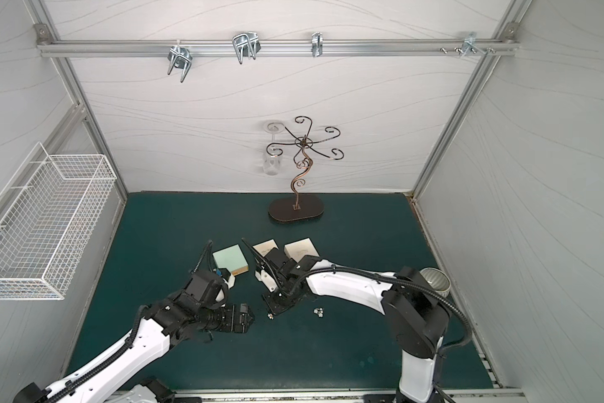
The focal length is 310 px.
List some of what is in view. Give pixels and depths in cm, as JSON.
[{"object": "bronze swirl jewelry stand", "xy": [305, 154], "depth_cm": 98.8}, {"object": "white wire basket", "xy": [68, 197], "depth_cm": 78.2}]
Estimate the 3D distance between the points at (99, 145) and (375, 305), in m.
1.003
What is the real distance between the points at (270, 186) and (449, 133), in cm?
65.7
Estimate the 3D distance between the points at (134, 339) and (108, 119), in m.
0.802
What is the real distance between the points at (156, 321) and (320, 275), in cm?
32.4
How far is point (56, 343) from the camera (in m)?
0.830
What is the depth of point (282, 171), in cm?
107.4
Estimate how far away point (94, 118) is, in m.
0.997
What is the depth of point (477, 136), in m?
0.948
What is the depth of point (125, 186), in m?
1.239
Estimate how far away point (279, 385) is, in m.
0.798
